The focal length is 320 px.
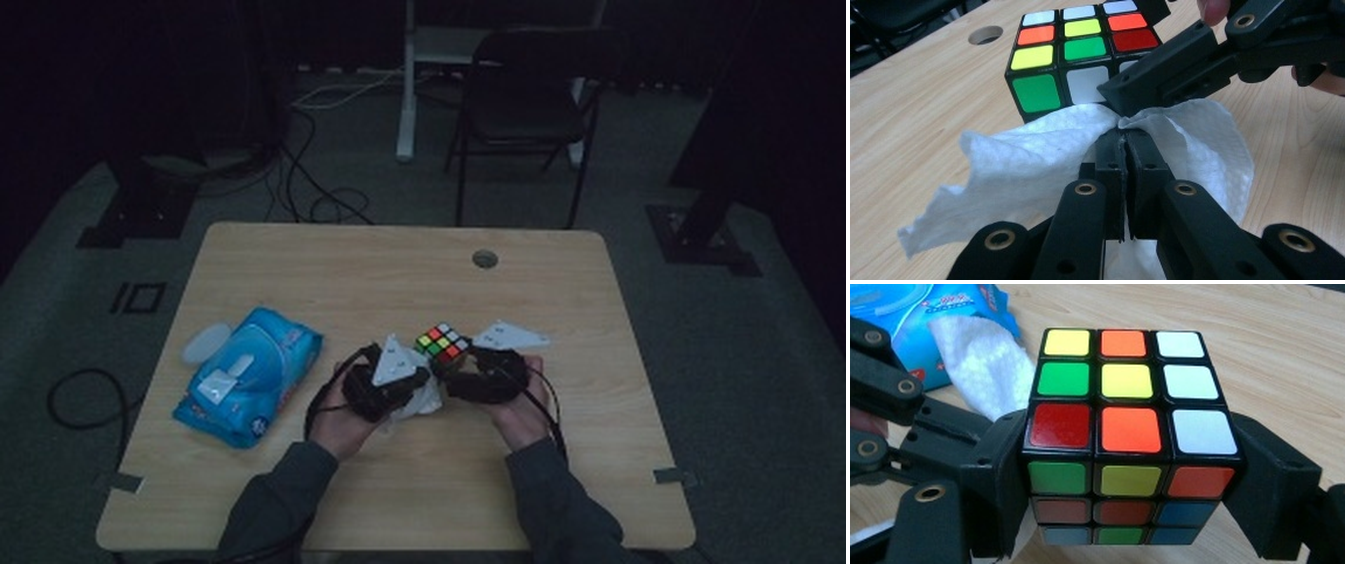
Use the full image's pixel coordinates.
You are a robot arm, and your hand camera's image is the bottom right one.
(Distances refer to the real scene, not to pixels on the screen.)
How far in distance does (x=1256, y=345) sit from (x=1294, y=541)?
0.877 feet

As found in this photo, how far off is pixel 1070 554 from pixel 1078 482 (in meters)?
0.123

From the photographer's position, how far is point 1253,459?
0.072m

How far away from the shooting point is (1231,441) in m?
0.073

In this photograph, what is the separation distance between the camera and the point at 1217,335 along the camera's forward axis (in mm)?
310

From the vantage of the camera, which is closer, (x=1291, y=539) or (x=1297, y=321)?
(x=1291, y=539)

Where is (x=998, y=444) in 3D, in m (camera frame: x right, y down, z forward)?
(-0.021, 0.004, 0.067)

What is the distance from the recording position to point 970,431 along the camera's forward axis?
4.00 inches

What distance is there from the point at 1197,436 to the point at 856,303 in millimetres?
319

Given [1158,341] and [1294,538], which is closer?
[1294,538]

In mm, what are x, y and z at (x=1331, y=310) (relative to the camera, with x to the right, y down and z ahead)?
(236, -114, 322)

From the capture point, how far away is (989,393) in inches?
4.65

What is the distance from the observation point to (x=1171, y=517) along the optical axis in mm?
91

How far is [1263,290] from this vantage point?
360 millimetres

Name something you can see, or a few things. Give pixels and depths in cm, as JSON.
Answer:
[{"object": "scrambled colour cube", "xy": [1126, 441], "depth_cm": 7.1}]

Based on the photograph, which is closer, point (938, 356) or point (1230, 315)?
point (938, 356)

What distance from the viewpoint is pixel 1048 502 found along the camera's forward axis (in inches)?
3.36
